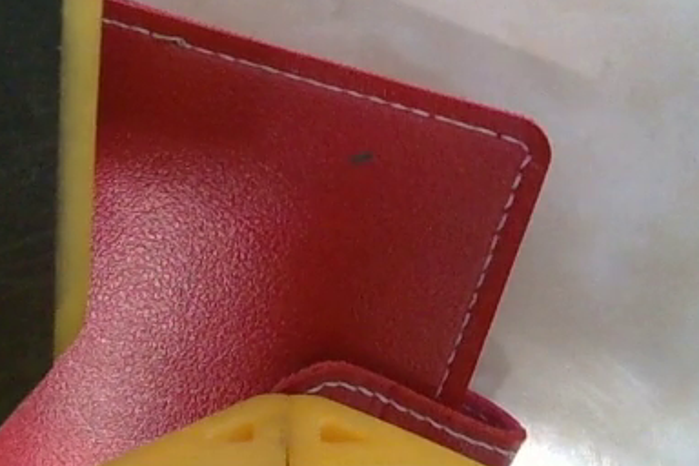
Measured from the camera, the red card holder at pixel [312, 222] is 108 mm away.
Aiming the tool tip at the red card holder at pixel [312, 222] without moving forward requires 3 mm to the right and 17 mm up.
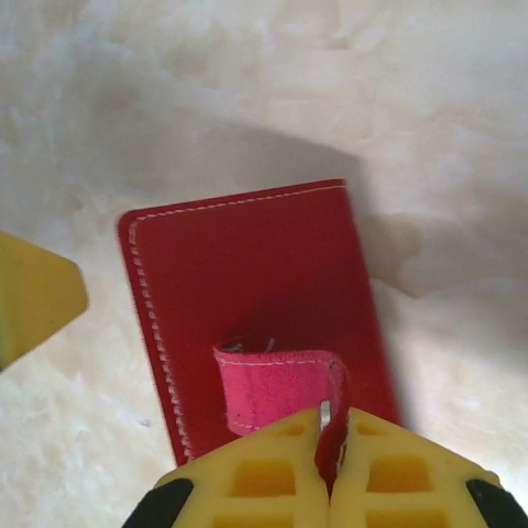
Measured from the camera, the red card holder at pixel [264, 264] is 131 mm away.
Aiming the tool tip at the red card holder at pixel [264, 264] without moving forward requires 20 mm to the left and 16 mm up.
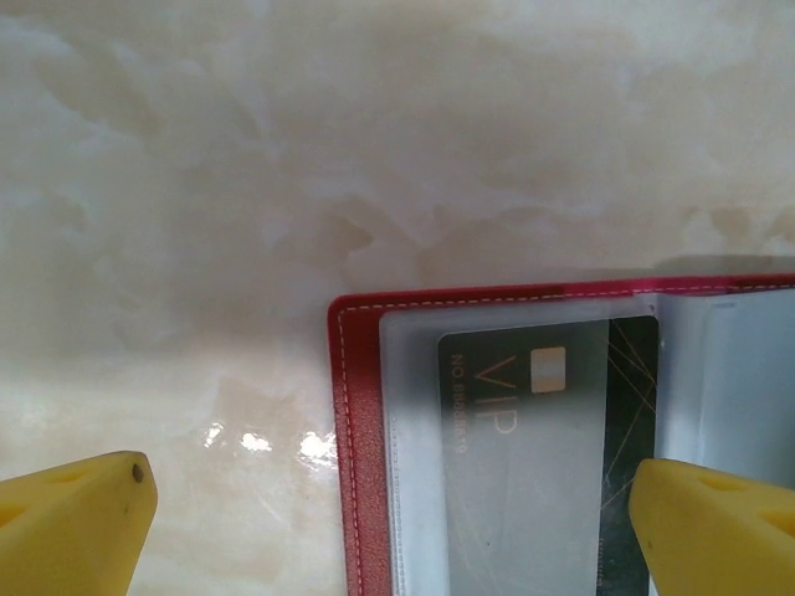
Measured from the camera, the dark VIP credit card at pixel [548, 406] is 121 mm away.
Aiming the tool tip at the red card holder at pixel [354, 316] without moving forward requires 10 mm to the left and 14 mm up.
